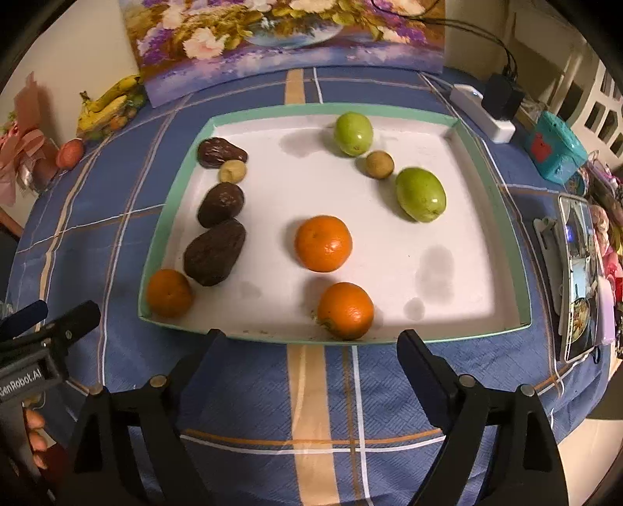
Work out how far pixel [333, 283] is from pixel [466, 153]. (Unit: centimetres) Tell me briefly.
Taking depth into account, pixel [333, 283] and pixel [466, 153] are 20.5 cm apart.
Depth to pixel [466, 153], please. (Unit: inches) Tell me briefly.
From the lens, pixel [466, 153] is about 7.7 in away.
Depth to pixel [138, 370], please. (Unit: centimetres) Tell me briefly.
The distance from the camera to pixel [138, 370] is 15.2 cm.
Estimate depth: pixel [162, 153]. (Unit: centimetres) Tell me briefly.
From the lens, pixel [162, 153] is about 25.3 cm away.
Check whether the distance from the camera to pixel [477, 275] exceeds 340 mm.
no
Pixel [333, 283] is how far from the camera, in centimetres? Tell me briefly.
Looking through the camera, pixel [333, 283] is about 16.9 cm away.
